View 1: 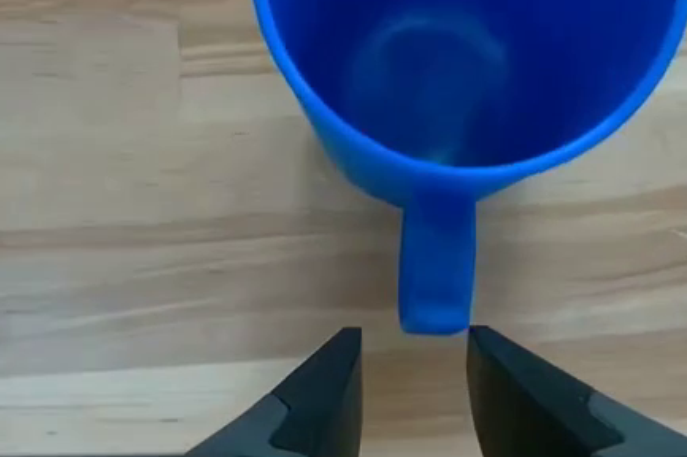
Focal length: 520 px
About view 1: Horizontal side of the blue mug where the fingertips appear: left
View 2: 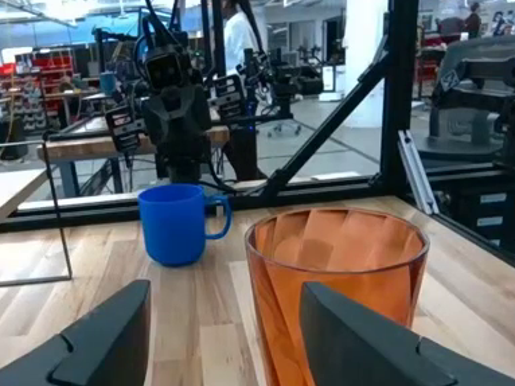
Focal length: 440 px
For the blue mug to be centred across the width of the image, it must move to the right.
